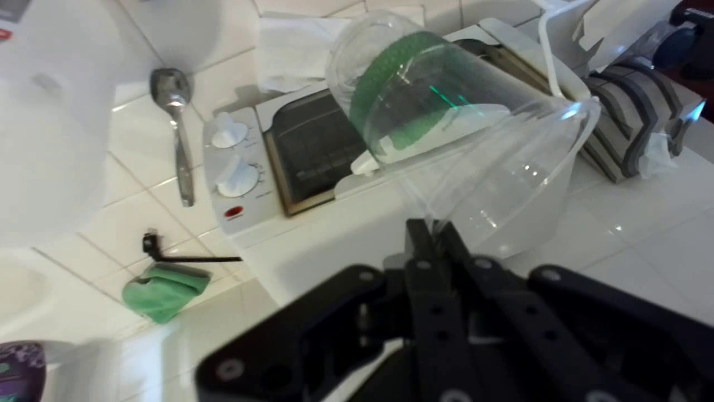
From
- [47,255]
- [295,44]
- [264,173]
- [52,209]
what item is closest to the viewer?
[52,209]

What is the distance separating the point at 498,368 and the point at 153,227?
574 millimetres

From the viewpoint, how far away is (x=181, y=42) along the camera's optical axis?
1.367 feet

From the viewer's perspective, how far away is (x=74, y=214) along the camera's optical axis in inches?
10.62

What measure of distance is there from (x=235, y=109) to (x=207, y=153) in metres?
0.09

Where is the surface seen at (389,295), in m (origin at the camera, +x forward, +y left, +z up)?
(0.121, -0.009, -0.028)

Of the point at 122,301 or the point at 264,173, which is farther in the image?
the point at 122,301

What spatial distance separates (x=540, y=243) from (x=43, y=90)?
20.36 inches

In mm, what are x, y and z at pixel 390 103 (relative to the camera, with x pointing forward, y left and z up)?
(181, -14, 44)

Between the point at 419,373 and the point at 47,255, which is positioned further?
the point at 47,255

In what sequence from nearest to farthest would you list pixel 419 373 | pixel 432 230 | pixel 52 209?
pixel 419 373 < pixel 432 230 < pixel 52 209

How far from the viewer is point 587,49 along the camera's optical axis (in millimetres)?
555

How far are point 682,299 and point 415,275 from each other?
54.5 cm

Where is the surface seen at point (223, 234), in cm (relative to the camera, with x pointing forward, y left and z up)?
(34.7, 11.4, -2.8)

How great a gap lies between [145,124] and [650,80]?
66.8 centimetres

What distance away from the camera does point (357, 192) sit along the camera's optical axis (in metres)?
0.35

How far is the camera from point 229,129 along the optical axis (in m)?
0.42

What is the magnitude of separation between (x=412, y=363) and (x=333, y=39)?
423mm

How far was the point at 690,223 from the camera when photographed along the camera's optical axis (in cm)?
55.6

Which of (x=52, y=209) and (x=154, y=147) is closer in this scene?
(x=52, y=209)

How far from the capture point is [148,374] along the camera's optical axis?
0.65 meters

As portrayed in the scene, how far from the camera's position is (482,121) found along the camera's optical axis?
0.16m

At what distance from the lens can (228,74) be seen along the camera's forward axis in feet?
1.49
